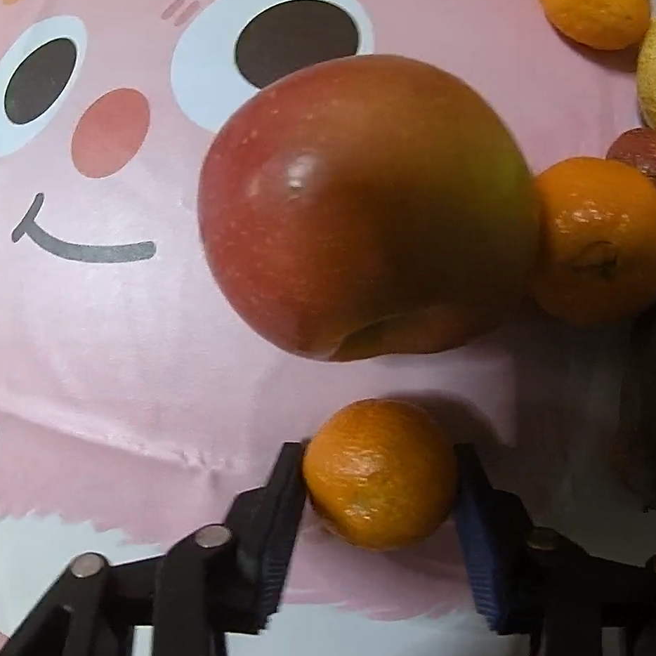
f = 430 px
**Question:** What does the mandarin measure across?
A. 0.038 metres B. 0.075 metres C. 0.010 metres D. 0.019 metres
**Answer:** A

